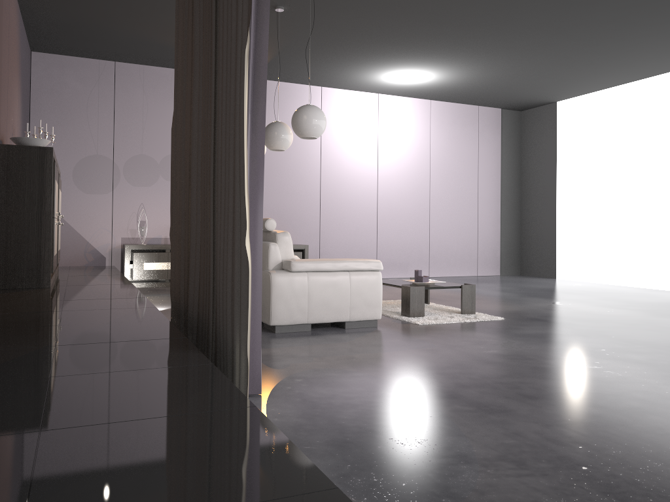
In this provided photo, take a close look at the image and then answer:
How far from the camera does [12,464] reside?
1.11 m

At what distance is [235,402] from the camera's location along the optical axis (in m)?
1.52

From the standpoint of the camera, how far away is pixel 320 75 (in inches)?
328

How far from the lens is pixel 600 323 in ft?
16.1

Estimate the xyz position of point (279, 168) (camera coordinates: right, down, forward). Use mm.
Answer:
(-830, -812, 8696)

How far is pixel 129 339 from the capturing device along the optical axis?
2.38 m

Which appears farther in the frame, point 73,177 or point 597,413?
point 73,177

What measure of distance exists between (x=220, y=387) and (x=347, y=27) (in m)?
5.40

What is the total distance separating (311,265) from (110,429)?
3051 millimetres

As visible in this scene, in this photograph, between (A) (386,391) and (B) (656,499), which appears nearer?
(B) (656,499)

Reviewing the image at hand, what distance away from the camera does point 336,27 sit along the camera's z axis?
636 centimetres

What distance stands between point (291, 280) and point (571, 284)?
6.00 metres

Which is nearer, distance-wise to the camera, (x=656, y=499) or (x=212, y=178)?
(x=656, y=499)

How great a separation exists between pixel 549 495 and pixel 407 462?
44 centimetres

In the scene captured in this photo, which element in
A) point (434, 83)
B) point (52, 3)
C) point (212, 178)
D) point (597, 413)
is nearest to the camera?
point (597, 413)

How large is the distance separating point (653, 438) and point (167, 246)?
6.45 m

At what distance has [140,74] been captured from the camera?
25.9 ft

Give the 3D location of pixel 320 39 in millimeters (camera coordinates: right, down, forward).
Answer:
(-172, -2140, 6777)

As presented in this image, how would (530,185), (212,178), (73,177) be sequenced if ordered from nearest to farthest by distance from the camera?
(212,178), (73,177), (530,185)

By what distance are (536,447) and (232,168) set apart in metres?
1.56

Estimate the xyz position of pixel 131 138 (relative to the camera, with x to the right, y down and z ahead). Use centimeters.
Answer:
(-275, -114, 785)

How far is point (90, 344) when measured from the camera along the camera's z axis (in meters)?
2.28

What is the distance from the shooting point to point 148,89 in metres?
7.94
